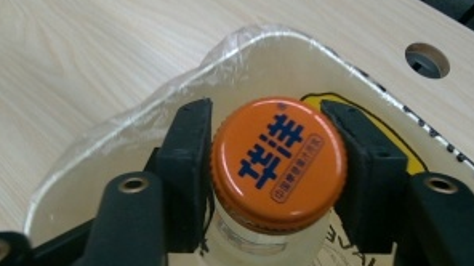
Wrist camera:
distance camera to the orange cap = 77 mm
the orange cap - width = 29 mm
